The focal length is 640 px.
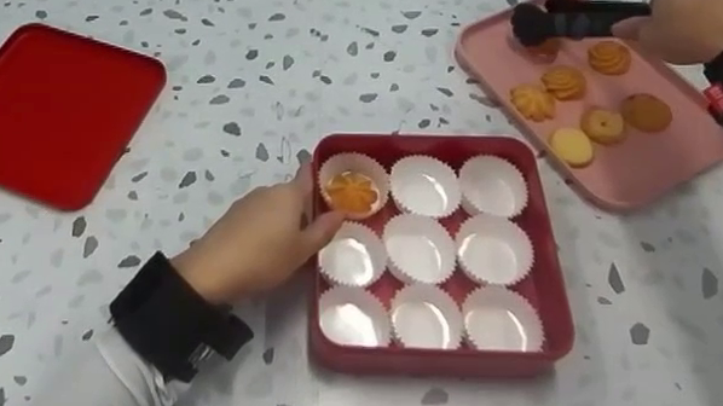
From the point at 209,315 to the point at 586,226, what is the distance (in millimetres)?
344

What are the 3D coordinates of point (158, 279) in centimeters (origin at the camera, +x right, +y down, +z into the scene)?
(-13.2, 5.1, 41.0)

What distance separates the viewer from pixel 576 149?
625mm

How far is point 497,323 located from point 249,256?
7.93 inches

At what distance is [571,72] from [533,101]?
2.19 inches

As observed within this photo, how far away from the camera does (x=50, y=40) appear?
0.633 metres

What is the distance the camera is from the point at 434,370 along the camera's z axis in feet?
1.671

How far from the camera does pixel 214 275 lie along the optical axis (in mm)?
414

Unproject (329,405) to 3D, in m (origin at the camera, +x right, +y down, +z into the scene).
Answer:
(-0.025, 0.150, 0.500)

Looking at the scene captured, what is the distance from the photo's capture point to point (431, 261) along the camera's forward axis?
0.536 meters

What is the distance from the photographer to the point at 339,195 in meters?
0.570

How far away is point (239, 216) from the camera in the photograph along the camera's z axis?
0.448m

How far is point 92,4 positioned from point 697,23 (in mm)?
581

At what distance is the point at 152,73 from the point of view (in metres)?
0.632

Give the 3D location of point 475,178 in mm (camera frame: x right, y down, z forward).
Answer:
(103, -24, 611)

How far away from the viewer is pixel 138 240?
1.781 ft
